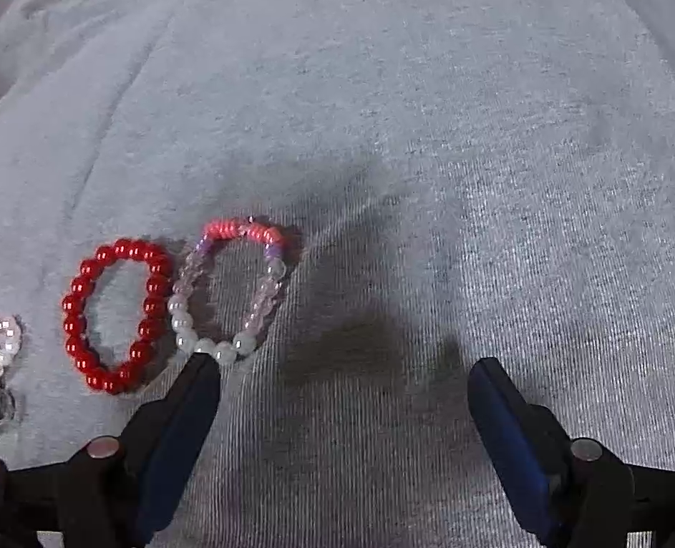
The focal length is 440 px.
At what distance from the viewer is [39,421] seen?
15.3cm

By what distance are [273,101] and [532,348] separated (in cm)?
16.2

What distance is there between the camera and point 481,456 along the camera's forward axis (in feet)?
0.40

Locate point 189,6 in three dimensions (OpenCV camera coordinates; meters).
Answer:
(-0.116, -0.205, 0.281)

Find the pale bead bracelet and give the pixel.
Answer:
[229,290]

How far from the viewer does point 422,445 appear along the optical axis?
12.8 cm

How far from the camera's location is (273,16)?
0.24 meters

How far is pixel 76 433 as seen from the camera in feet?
0.48

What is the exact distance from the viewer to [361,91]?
194 millimetres

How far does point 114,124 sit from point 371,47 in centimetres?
15.7

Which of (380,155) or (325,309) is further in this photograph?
(380,155)

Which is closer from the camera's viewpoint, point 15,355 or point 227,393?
point 227,393

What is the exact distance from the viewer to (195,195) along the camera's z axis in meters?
0.19

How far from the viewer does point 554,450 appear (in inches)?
2.81

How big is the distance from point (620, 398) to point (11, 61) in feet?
1.83

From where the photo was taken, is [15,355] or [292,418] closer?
[292,418]

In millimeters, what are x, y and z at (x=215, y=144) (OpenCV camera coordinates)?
(-59, -61, 198)

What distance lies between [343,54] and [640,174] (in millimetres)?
157
